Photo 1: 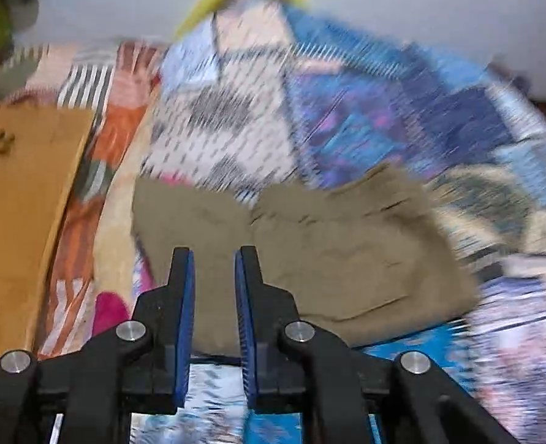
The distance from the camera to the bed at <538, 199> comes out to 0.46 metres.
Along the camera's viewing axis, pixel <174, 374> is 0.07 metres out.
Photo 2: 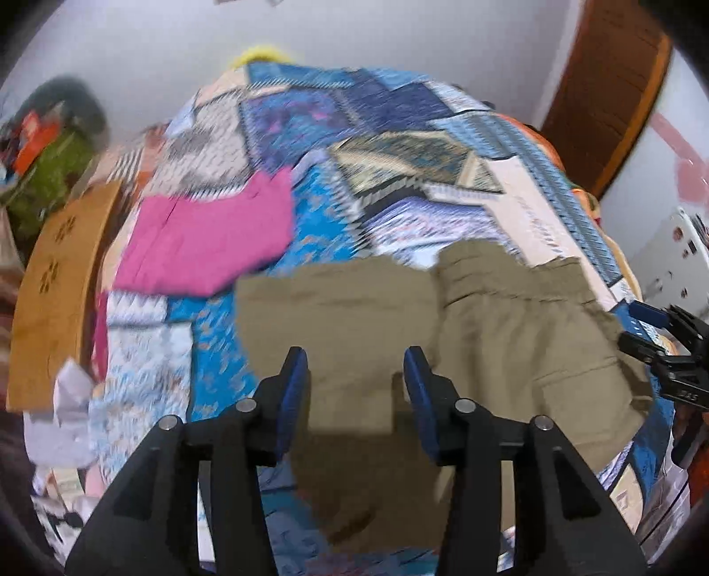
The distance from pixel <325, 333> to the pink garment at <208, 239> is 0.24 metres.
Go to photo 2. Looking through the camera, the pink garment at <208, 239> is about 0.30 metres away.
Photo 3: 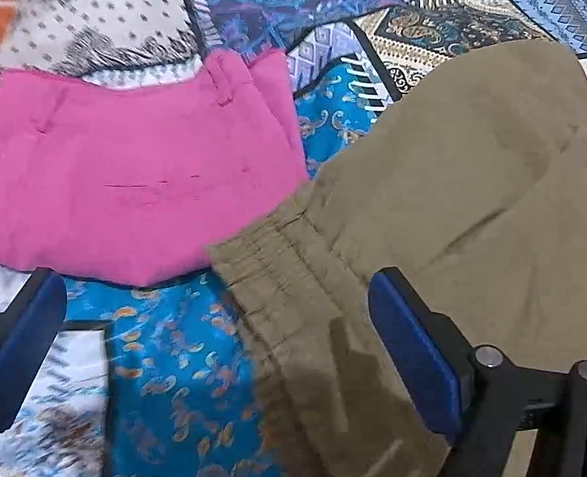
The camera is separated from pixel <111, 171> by 0.26 metres.
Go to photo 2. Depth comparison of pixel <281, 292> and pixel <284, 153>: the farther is pixel <284, 153>.
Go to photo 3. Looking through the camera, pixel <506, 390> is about 0.07 metres away.
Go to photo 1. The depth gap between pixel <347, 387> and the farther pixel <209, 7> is 1.16 metres.
